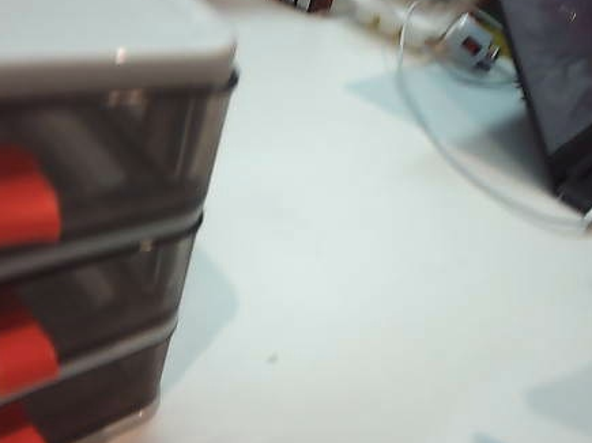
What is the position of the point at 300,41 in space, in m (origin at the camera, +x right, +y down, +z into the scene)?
(0.005, -0.191, 0.672)

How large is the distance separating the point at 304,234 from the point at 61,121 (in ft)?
0.812

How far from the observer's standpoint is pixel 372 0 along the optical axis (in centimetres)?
73.6

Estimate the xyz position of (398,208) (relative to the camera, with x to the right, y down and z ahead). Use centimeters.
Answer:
(7.5, -1.0, 45.1)

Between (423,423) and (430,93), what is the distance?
0.440m

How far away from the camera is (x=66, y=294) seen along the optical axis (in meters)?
0.197

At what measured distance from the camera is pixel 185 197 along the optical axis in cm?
20.2

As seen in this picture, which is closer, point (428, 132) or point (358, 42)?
point (428, 132)

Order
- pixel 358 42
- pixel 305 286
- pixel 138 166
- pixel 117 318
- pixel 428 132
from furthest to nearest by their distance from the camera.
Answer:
1. pixel 358 42
2. pixel 428 132
3. pixel 305 286
4. pixel 117 318
5. pixel 138 166

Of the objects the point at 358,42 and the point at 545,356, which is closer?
the point at 545,356

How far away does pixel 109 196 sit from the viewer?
0.603 ft

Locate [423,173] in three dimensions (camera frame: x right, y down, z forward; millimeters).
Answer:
(106, -40, 509)

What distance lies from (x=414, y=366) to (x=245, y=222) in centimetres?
13.9

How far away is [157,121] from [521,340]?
276 millimetres

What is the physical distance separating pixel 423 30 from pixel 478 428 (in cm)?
54.1

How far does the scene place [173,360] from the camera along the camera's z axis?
28.8 centimetres

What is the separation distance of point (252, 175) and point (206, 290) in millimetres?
126

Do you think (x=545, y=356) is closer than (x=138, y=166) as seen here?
No

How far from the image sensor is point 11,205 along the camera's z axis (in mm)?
146

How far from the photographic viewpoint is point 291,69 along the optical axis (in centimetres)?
60.7

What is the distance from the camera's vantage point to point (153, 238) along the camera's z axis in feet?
0.670

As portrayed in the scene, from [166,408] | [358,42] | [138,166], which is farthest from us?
[358,42]

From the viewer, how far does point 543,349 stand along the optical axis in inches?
14.29
